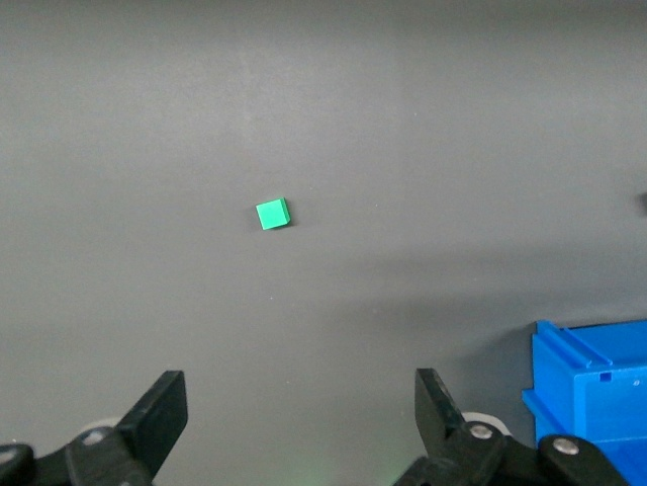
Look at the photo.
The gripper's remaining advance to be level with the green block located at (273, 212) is 0.40 meters.
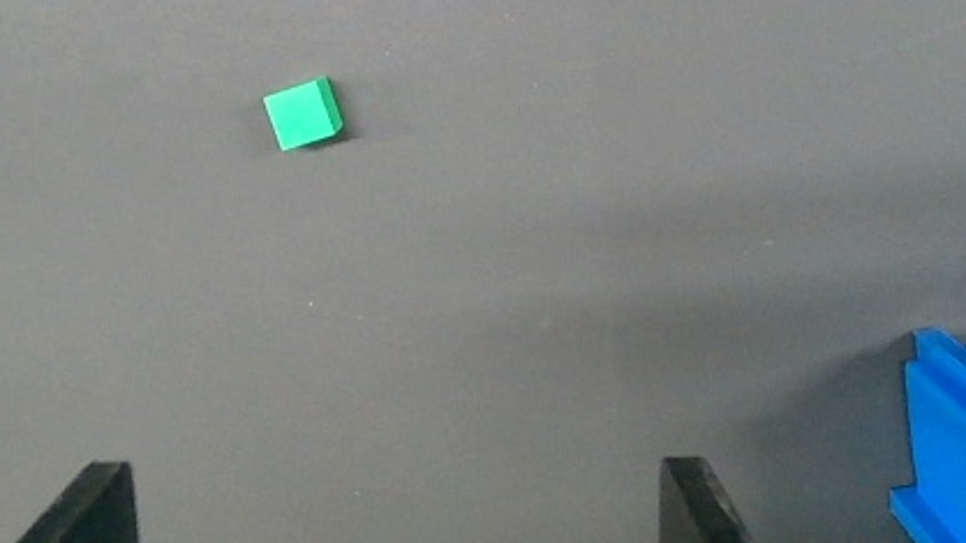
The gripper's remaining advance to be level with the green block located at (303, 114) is 0.41 meters.
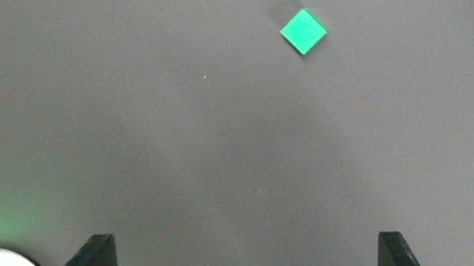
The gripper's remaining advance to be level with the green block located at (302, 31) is 0.35 meters.
